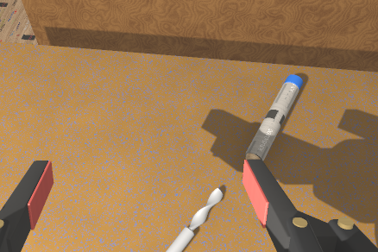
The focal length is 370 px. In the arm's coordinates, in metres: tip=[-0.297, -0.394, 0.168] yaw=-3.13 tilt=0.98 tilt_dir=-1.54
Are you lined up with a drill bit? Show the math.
Drill bit: at (189, 231)
Going straight down, the gripper lands at: (152, 241)
Offset right in the picture ≈ 0.026 m
Offset up in the picture ≈ 0.005 m
Picture right, in the arm's axes = (cos(yaw), sin(yaw)) = (cos(-3.13), sin(-3.13)) = (-1.000, -0.012)
Picture up, in the arm's axes = (-sin(yaw), cos(yaw)) = (0.012, -1.000)
Move = offset right · picture right + offset up · picture up = 0.026 · (-1.000, -0.012) + 0.005 · (0.012, -1.000) = (-0.026, -0.005) m
New position = tip + move = (-0.297, -0.394) + (-0.026, -0.005) = (-0.323, -0.399) m
Length of the move = √((-0.026)² + (-0.005)²) = 0.026 m
Lined up (within 0.02 m)? 0.026 ≥ 0.02, so no
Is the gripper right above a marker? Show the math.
Marker: at (274, 118)
Going straight down, the gripper lands at: (152, 241)
Offset right in the picture ≈ 0.101 m
Offset up in the picture ≈ 0.094 m
Picture right, in the arm's axes = (cos(yaw), sin(yaw)) = (cos(-3.13), sin(-3.13)) = (-1.000, -0.012)
Picture up, in the arm's axes = (-sin(yaw), cos(yaw)) = (0.012, -1.000)
Move = offset right · picture right + offset up · picture up = 0.101 · (-1.000, -0.012) + 0.094 · (0.012, -1.000) = (-0.100, -0.095) m
New position = tip + move = (-0.297, -0.394) + (-0.100, -0.095) = (-0.397, -0.489) m
Length of the move = √((-0.100)² + (-0.095)²) = 0.138 m
Lined up (within 0.02 m)? 0.138 ≥ 0.02, so no
